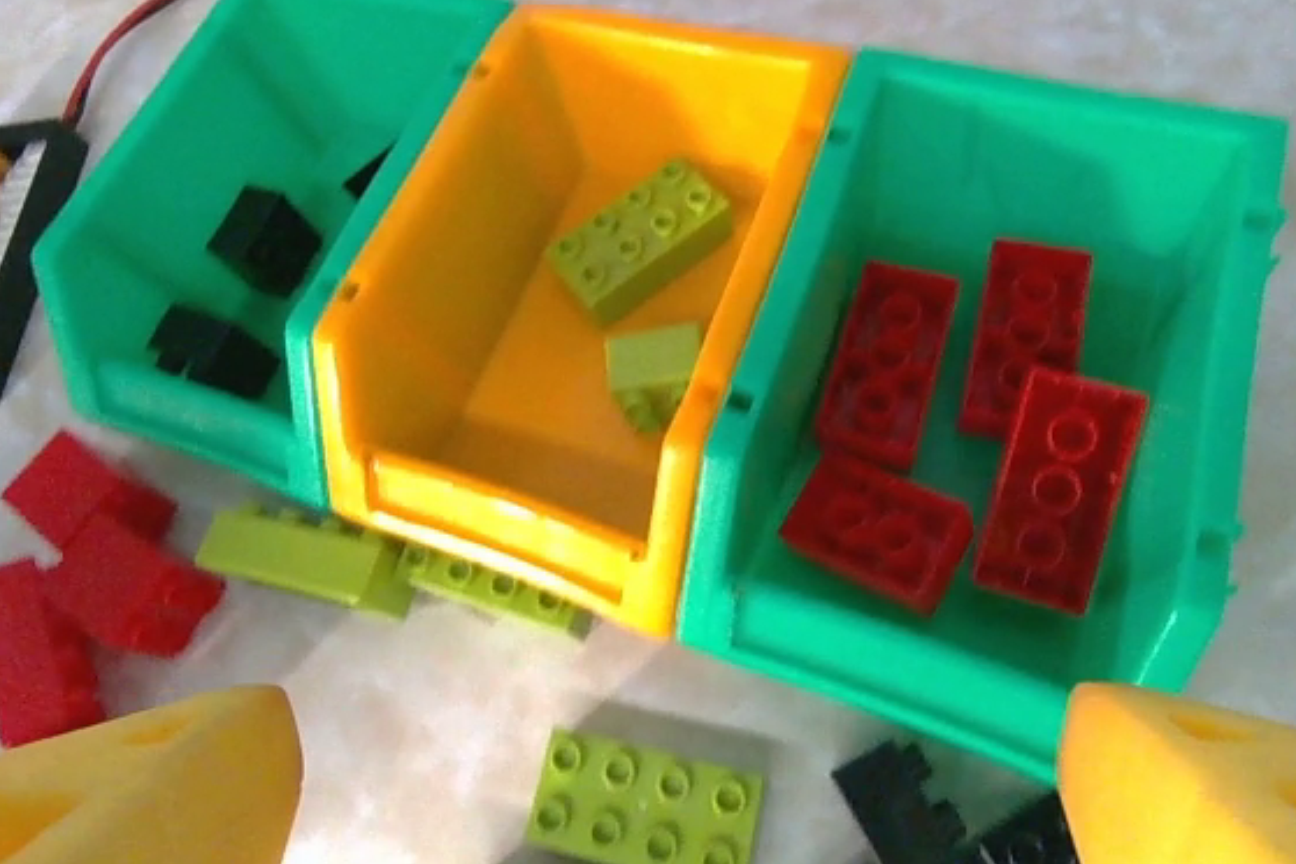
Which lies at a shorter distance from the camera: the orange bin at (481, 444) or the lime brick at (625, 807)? lime brick
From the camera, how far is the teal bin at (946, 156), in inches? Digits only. 11.5
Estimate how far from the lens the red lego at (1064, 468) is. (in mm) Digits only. 256
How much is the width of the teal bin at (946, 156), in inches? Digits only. 4.8
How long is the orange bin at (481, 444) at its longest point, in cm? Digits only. 18.2
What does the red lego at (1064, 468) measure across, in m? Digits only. 0.033
